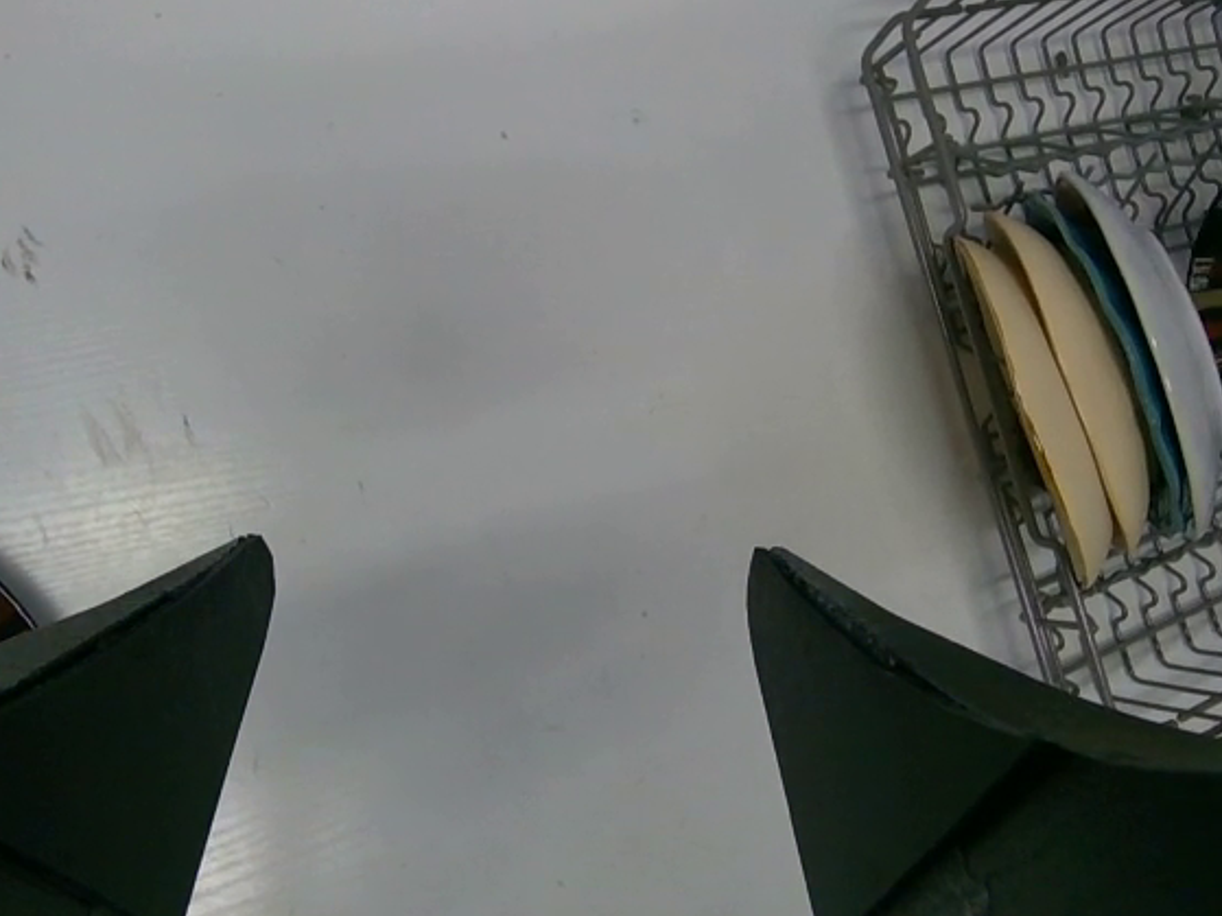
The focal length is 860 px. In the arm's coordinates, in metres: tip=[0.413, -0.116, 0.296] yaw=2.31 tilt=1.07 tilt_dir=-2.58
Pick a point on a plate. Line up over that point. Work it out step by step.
Plate: pixel (1048, 412)
Spot straight below the gripper: (357, 580)
Gap right in the image: about 0.285 m
Gap up in the image: about 0.075 m
Image right, in the arm's axes = (cos(yaw), sin(yaw)) = (cos(2.31), sin(2.31)) = (-0.674, 0.739)
Image up, in the arm's axes = (-sin(yaw), cos(yaw)) = (-0.739, -0.674)
Move = gap right * image right + gap up * image up = 0.285 * (-0.674, 0.739) + 0.075 * (-0.739, -0.674) = (-0.248, 0.160) m
New position = tip + move = (0.413, -0.116) + (-0.248, 0.160) = (0.165, 0.044) m
Length of the move = sqrt((-0.248)^2 + 0.160^2) = 0.295 m
Lined up to begin with (within 0.02 m)? 0.295 >= 0.02, so no
